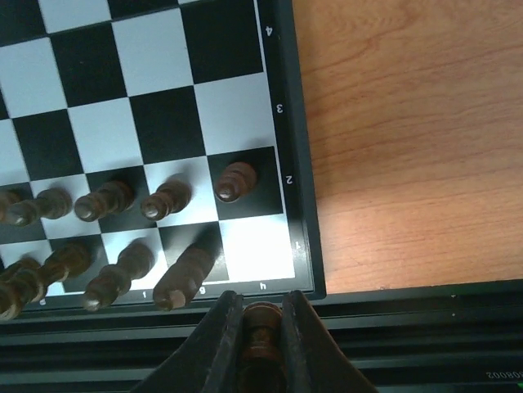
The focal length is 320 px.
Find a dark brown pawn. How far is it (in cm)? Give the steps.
Position in the image: (237, 182)
Edges: (224, 172), (245, 193)
Apparent size = sqrt((245 - 224)**2 + (193 - 172)**2) = 30 px
Actual size ~ 1.2 cm
Depth = focal length * actual size / apparent size = 320 * 1.2 / 30 = 12.8 cm
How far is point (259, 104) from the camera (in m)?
0.14
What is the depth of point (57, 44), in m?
0.14
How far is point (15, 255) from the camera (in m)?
0.17
